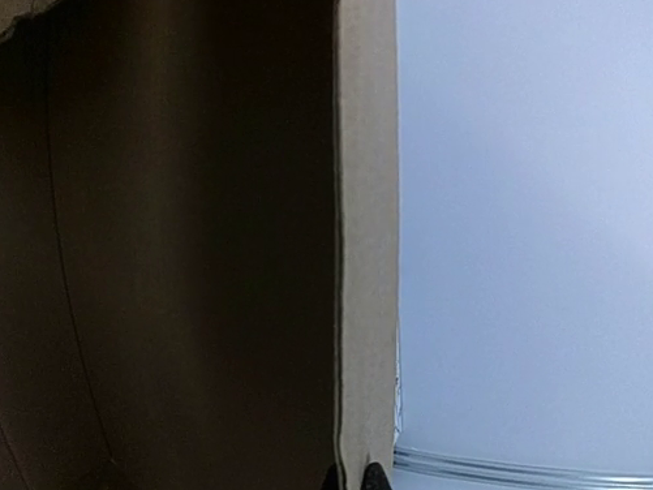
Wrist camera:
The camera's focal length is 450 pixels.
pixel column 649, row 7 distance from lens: 417 millimetres
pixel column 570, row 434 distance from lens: 627 millimetres
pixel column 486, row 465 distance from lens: 704 millimetres
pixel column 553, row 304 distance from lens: 592 millimetres
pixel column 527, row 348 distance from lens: 627 millimetres
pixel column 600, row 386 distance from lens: 585 millimetres
